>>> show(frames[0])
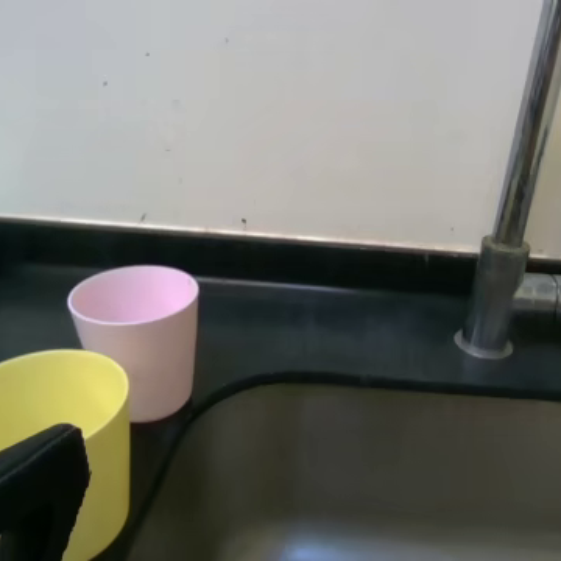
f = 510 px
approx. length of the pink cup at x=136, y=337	10 cm
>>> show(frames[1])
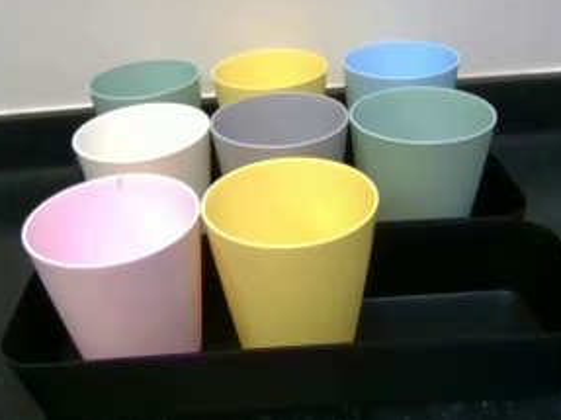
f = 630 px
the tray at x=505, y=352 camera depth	27 cm
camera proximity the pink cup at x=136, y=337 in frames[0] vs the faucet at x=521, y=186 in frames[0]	The pink cup
